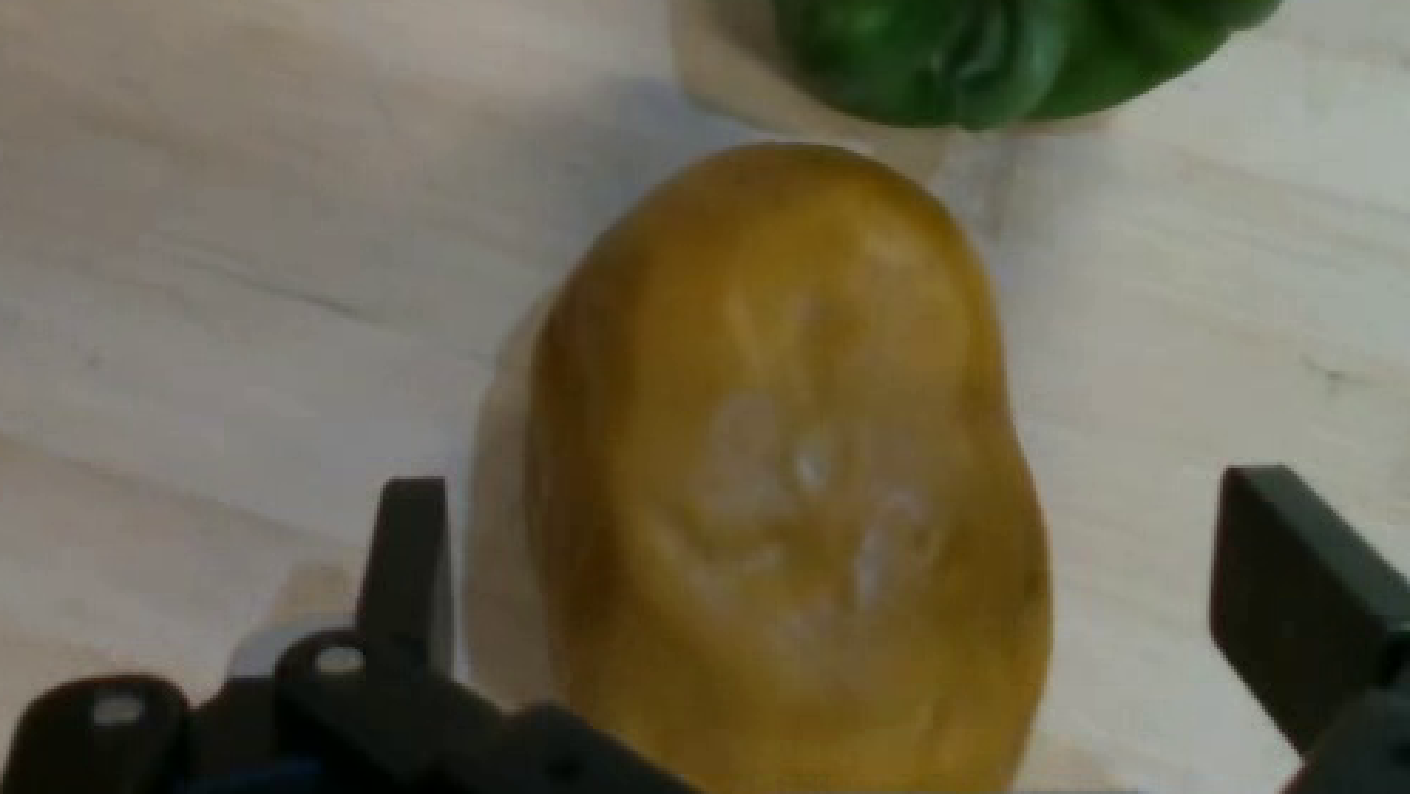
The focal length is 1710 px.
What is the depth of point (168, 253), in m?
0.250
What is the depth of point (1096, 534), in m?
0.244
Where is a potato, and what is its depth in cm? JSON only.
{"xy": [790, 472], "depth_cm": 19.3}
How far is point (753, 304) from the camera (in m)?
0.201
